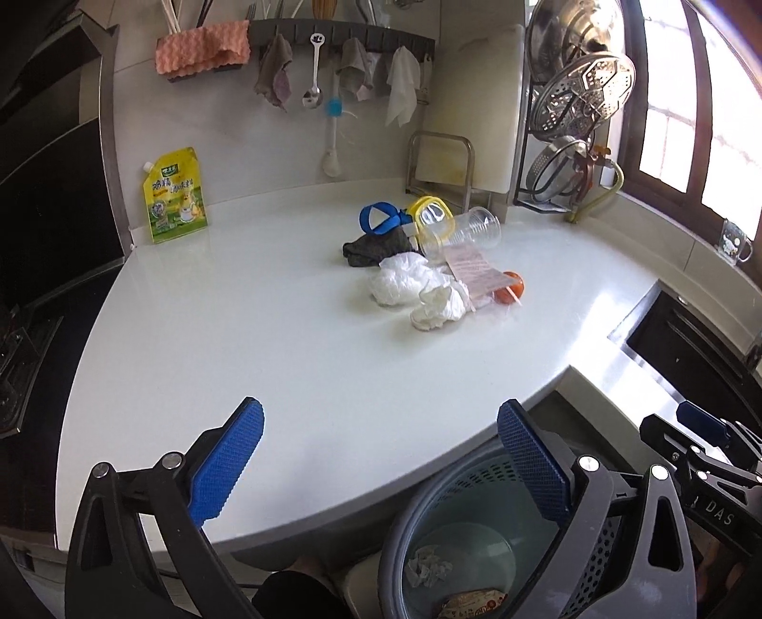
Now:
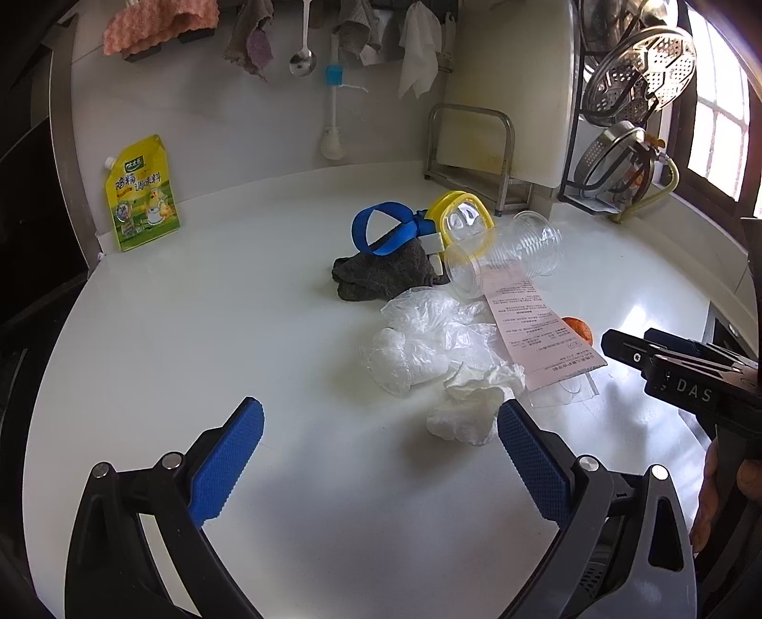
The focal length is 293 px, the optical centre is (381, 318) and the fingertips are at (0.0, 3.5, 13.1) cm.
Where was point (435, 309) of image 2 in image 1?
[412, 260]
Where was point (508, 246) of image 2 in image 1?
[464, 232]
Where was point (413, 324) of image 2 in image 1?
[399, 265]
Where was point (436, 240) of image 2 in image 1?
[413, 227]
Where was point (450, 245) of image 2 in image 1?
[422, 230]
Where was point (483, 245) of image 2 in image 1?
[446, 232]
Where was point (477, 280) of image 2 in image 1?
[441, 251]
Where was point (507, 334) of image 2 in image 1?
[460, 279]
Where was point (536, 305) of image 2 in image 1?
[482, 266]
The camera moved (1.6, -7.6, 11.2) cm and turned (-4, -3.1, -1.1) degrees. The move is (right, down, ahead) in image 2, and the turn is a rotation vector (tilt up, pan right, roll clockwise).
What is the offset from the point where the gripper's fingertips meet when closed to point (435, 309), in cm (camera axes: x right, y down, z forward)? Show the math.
Same point in image 1: (412, 260)
Lens distortion: small
Without the rotation = (412, 260) rotated by (4, 3.1, 1.1) degrees = (430, 239)
Shift in y = 239 - 309 = -70 px
Pixels from centre = 239 - 318 = -79 px
Depth = (focal length * move down - pixels from centre * move ahead) / shift = (293 * (-7.6) - (-79) * 11.2) / (-70) = (-2226.8 - (-884.8)) / (-70) = -1342 / (-70) = 19.2 cm
Right of the camera = (x - centre x) * depth / focal length = (435 - 381) * 19.2 / 293 = 3.5 cm
Down from the camera = (y - centre y) * depth / focal length = (309 - 318) * 19.2 / 293 = -0.6 cm
Offset = (right, down, depth) - fingertips = (3.5, -0.6, 19.2) - (0.0, 3.5, 13.1) = (3.5, -4.1, 6.1) cm
Between the fingers? no
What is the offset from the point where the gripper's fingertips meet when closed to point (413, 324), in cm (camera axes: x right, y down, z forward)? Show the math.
Same point in image 1: (399, 265)
Lens distortion: small
Without the rotation = (399, 265) rotated by (4, 3.1, 1.1) degrees = (417, 244)
Shift in y = 244 - 324 = -80 px
Pixels from centre = 244 - 318 = -74 px
Depth = (focal length * move down - pixels from centre * move ahead) / shift = (293 * (-7.6) - (-74) * 11.2) / (-80) = (-2226.8 - (-828.8)) / (-80) = -1398 / (-80) = 17.5 cm
Right of the camera = (x - centre x) * depth / focal length = (413 - 381) * 17.5 / 293 = 1.9 cm
Down from the camera = (y - centre y) * depth / focal length = (324 - 318) * 17.5 / 293 = 0.4 cm
Offset = (right, down, depth) - fingertips = (1.9, 0.4, 17.5) - (0.0, 3.5, 13.1) = (1.9, -3.1, 4.4) cm
Between the fingers? no
